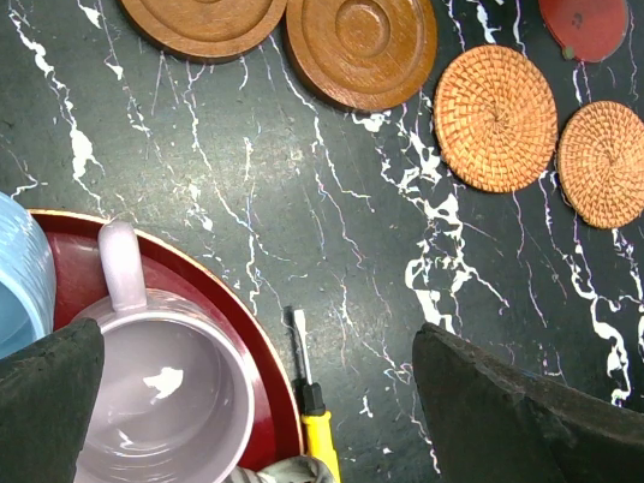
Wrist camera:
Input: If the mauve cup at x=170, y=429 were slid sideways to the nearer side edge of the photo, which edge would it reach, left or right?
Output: left
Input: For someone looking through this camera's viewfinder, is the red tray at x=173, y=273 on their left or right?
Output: left
